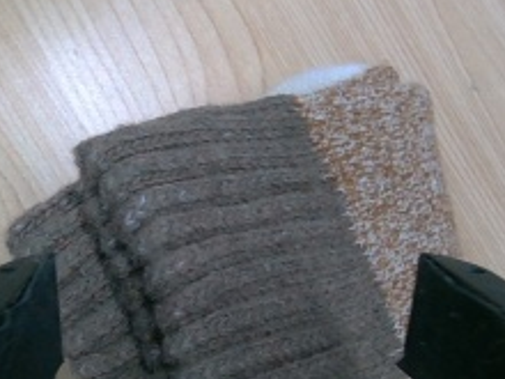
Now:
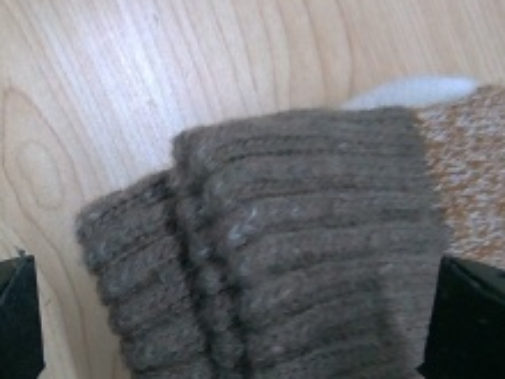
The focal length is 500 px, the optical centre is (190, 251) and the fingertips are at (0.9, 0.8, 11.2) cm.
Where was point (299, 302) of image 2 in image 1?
[195, 271]
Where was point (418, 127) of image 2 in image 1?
[299, 110]
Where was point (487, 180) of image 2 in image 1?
[370, 147]
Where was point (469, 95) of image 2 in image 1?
[355, 77]
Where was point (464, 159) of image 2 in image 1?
[346, 132]
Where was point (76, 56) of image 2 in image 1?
[7, 96]
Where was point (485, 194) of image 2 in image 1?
[370, 160]
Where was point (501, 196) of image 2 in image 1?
[386, 160]
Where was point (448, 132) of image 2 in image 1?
[327, 110]
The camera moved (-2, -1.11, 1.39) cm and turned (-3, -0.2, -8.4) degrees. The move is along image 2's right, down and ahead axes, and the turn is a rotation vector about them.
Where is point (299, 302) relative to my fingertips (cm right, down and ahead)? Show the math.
Match in image 1: (195, 271)
Lens distortion: small
Corrected for the turn = (195, 271) rotated by (3, 0.2, 8.4) degrees = (196, 246)
Disparity in x = 196 - 299 = -103 px
Pixels from centre = 196 - 190 = 6 px
Depth = (focal length * move right - pixels from centre * move ahead) / disparity = (500 * (-2) - 6 * 1.39) / (-103) = (-1000 - 8.34) / (-103) = -1008.34 / (-103) = 9.8 cm
Right of the camera = (x - centre x) * depth / focal length = (299 - 190) * 9.8 / 500 = 2.1 cm
Down from the camera = (y - centre y) * depth / focal length = (302 - 251) * 9.8 / 500 = 1.0 cm
From the fingertips = (right, down, depth) - fingertips = (2.1, 1.0, 9.8) - (0.9, 0.8, 11.2) = (1.2, 0.2, -1.4) cm
Between the fingers? yes
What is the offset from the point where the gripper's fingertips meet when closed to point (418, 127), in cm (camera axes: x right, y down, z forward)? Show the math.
Match in image 1: (299, 110)
Lens distortion: small
Corrected for the turn = (299, 110) rotated by (3, 0.2, 8.4) degrees = (324, 99)
Disparity in x = 324 - 418 = -94 px
Pixels from centre = 324 - 190 = 134 px
Depth = (focal length * move right - pixels from centre * move ahead) / disparity = (500 * (-2) - 134 * 1.39) / (-94) = (-1000 - 186.26) / (-94) = -1186.26 / (-94) = 12.6 cm
Right of the camera = (x - centre x) * depth / focal length = (418 - 190) * 12.6 / 500 = 5.7 cm
Down from the camera = (y - centre y) * depth / focal length = (127 - 251) * 12.6 / 500 = -3.1 cm
From the fingertips = (right, down, depth) - fingertips = (5.7, -3.1, 12.6) - (0.9, 0.8, 11.2) = (4.8, -3.9, 1.4) cm
Between the fingers? no
